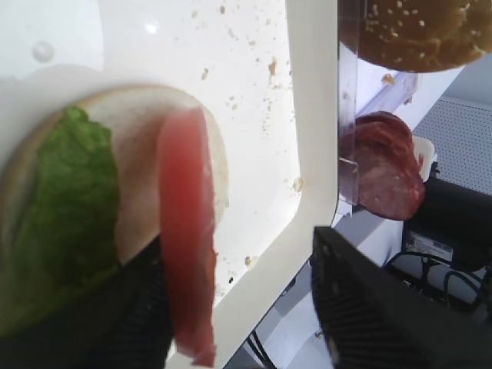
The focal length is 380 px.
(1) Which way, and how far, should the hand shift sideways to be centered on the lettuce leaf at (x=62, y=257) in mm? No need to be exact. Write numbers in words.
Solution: Left: fifty-five millimetres
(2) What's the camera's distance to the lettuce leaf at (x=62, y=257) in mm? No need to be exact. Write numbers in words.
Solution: One hundred twelve millimetres
